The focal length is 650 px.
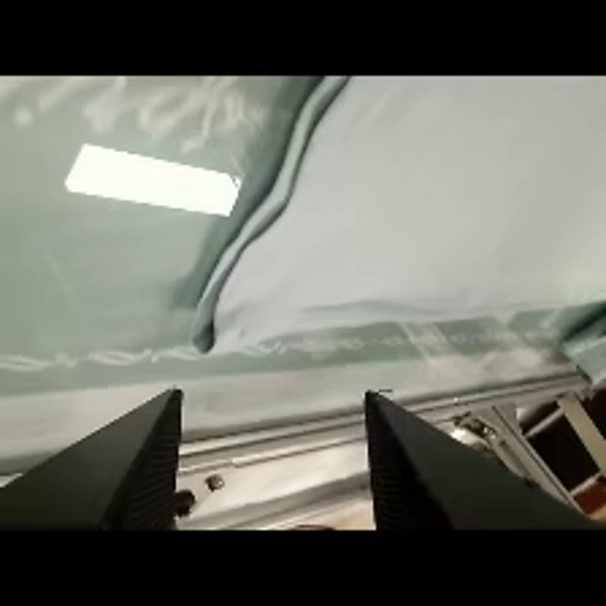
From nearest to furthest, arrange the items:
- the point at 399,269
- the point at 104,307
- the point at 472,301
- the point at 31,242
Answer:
the point at 31,242
the point at 104,307
the point at 399,269
the point at 472,301

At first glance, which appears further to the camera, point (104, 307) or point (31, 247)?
point (104, 307)

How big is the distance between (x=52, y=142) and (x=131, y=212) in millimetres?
37

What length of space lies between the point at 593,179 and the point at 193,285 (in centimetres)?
22.9

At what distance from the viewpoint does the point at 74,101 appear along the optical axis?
6.58 inches

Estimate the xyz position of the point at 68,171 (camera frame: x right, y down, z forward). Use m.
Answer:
(-0.060, -0.040, 0.182)

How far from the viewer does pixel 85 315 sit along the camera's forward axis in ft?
0.755

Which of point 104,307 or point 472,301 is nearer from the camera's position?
point 104,307

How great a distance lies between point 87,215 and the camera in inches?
7.74

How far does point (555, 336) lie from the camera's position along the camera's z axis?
0.526 meters

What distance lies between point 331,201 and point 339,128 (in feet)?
0.112

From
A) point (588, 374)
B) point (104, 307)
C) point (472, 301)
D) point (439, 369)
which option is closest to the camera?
point (104, 307)

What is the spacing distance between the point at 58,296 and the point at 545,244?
0.919 ft

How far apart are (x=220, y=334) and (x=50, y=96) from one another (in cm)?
13.7

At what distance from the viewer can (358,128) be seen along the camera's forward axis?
0.744ft

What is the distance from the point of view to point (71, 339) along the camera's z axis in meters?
0.237

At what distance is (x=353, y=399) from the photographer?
1.362 feet

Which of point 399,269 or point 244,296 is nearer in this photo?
point 244,296

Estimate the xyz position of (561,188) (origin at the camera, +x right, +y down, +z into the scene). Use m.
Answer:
(0.143, -0.064, 0.333)

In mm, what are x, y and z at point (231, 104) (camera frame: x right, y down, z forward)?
(-15, -62, 192)

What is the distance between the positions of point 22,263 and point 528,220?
0.256 m

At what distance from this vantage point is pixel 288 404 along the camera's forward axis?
373mm

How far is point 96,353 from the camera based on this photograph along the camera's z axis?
25.0 centimetres
